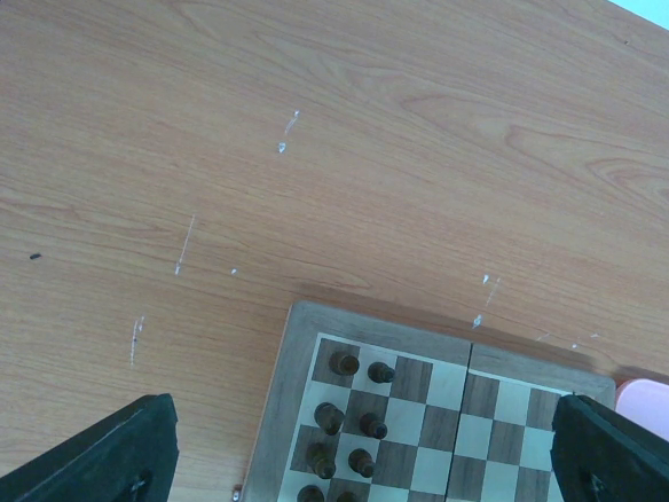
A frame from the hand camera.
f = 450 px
Could you estimate how far the dark brown pawn at pixel <360, 459> is from the camera in mm? Return JSON.
Answer: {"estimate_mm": 308}
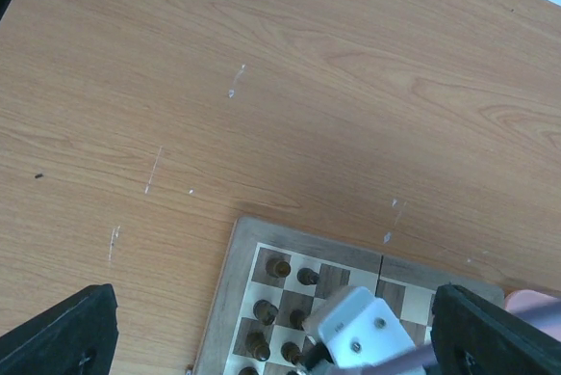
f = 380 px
Could you estimate how far the board at pixel <407, 285> is from the camera in mm? Return JSON.
Answer: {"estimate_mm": 360}
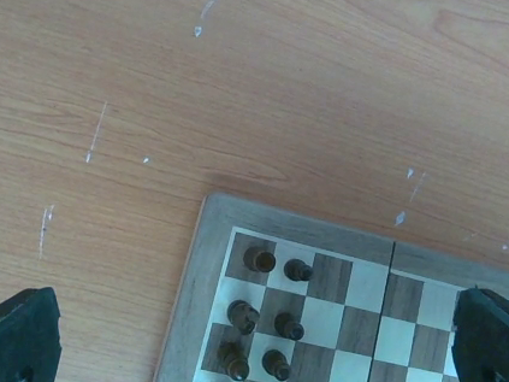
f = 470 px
Could you estimate how far the dark brown pawn at pixel <289, 327> is from the camera in mm? Return JSON.
Answer: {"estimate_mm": 299}
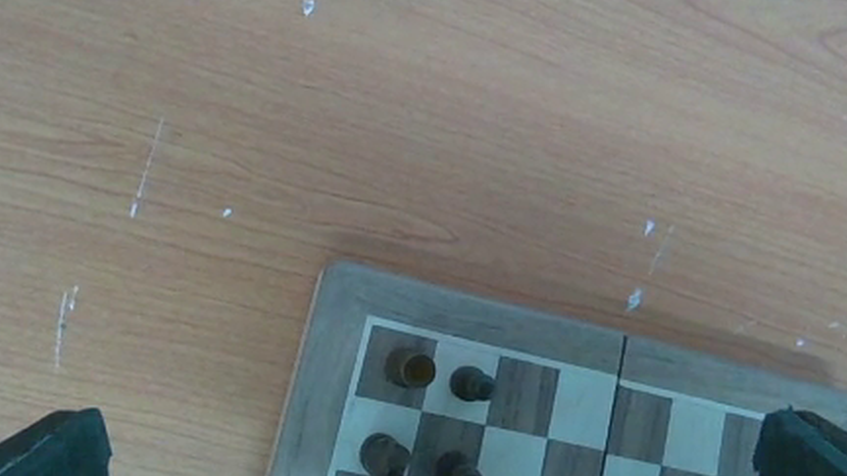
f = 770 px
Could you estimate how far the dark brown pawn at pixel <410, 369> is from the camera in mm? Return JSON.
Answer: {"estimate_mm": 316}
